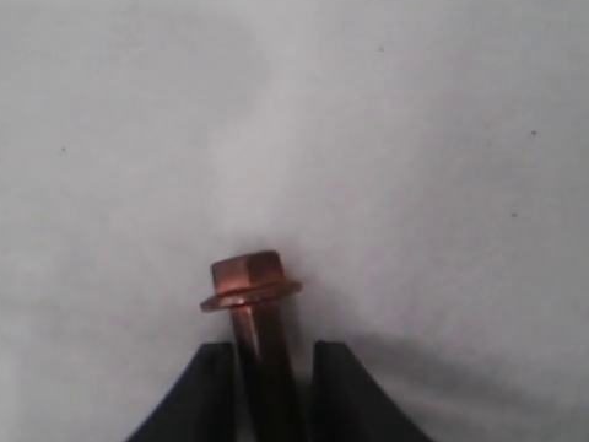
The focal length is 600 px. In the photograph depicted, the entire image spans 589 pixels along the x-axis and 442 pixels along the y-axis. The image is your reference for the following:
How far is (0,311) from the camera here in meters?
0.136

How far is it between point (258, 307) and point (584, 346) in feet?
0.222

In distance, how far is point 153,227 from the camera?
0.136m

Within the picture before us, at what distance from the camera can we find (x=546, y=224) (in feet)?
0.432

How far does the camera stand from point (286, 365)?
4.62 inches

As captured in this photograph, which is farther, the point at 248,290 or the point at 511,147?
the point at 511,147

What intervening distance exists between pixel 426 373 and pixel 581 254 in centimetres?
4.1

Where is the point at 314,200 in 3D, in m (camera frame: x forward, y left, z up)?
(0.135, -0.004, 0.005)

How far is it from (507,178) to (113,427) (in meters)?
0.101

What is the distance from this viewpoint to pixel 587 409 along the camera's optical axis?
12.6 centimetres

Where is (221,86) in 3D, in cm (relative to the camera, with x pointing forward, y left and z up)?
(14.0, 1.7, 3.1)

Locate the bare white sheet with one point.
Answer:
[463, 138]

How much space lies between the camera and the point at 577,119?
0.444 feet

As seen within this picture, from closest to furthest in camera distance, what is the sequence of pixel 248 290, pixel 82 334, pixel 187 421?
pixel 187 421, pixel 248 290, pixel 82 334

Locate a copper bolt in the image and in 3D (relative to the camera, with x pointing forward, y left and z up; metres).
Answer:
(255, 283), at (0.114, 0.007, -0.012)

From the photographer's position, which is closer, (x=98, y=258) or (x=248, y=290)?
(x=248, y=290)

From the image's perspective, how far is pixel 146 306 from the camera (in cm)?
13.4

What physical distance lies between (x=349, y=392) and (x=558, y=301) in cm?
6.0

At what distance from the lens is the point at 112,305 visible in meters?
0.134
